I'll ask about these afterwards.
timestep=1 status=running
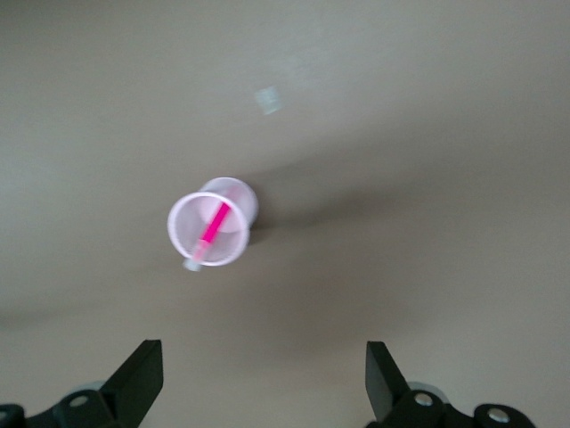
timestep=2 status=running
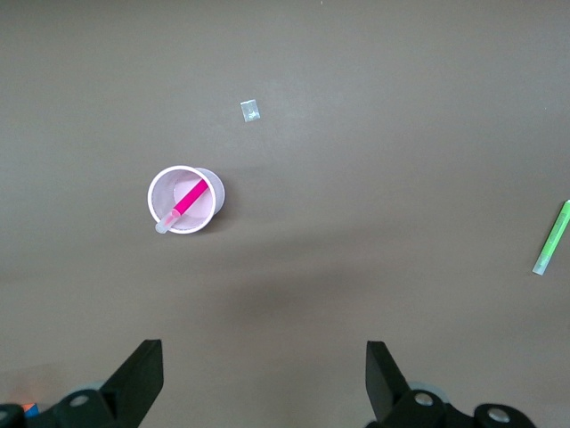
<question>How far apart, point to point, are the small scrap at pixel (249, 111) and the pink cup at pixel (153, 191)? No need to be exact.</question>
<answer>182 mm</answer>
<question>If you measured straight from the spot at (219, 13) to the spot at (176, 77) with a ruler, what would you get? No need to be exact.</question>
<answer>108 mm</answer>
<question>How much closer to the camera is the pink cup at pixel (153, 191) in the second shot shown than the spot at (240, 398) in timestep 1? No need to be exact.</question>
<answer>145 mm</answer>
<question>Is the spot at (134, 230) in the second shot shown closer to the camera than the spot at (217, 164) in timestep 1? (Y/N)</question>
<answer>N</answer>
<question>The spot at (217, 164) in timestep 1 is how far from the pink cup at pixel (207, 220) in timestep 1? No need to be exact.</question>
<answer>81 mm</answer>
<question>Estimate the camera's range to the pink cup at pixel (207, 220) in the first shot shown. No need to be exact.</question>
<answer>482 mm</answer>
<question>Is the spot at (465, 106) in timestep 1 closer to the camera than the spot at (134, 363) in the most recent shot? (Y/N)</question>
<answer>N</answer>
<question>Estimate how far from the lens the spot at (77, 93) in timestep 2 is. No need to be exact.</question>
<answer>507 mm</answer>
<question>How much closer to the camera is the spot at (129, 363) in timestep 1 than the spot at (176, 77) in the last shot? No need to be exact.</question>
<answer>378 mm</answer>
